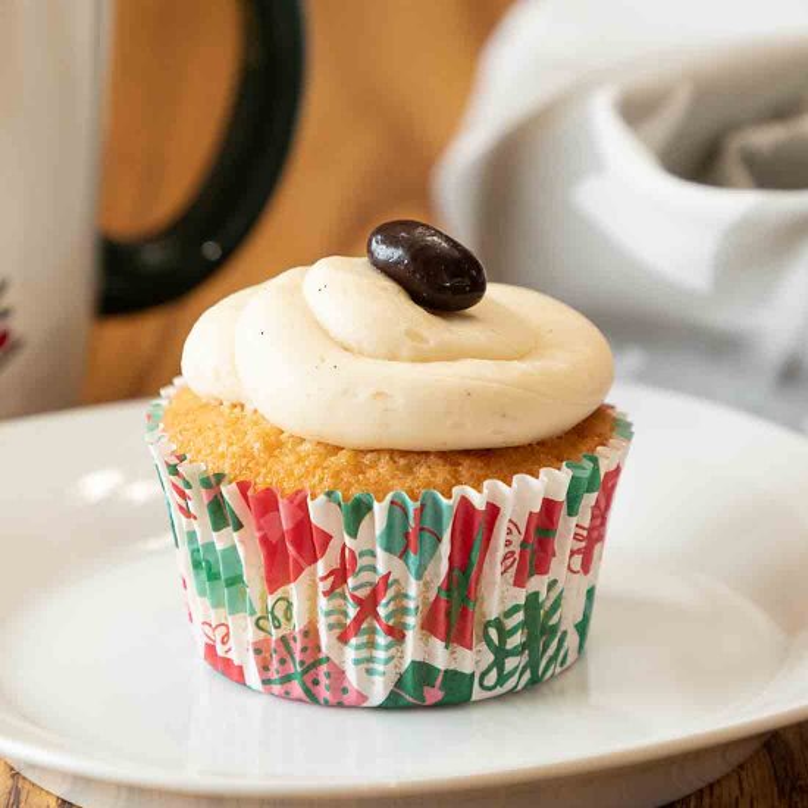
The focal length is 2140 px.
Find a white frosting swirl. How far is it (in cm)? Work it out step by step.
Position in the image: (397, 363)
Opposite edges: (185, 345), (611, 378)
Apparent size = √((611 - 185)² + (378 - 345)²) = 427 px
True size ≈ 6.1 cm
Depth = focal length × true size / apparent size = 2140 × 6.1 / 427 = 30.6 cm
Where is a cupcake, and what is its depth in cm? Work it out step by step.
Position in the image: (391, 478)
Opposite edges: (307, 698), (470, 257)
Apparent size = √((470 - 307)² + (698 - 257)²) = 470 px
True size ≈ 6.8 cm
Depth = focal length × true size / apparent size = 2140 × 6.8 / 470 = 31.0 cm
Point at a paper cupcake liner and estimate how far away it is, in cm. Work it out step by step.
Position in the image: (390, 581)
Opposite edges: (182, 581), (597, 581)
Apparent size = 597 - 182 = 415 px
True size ≈ 6.0 cm
Depth = focal length × true size / apparent size = 2140 × 6.0 / 415 = 30.9 cm
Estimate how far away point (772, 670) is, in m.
0.319
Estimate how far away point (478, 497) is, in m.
0.300
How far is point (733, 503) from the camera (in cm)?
37.2
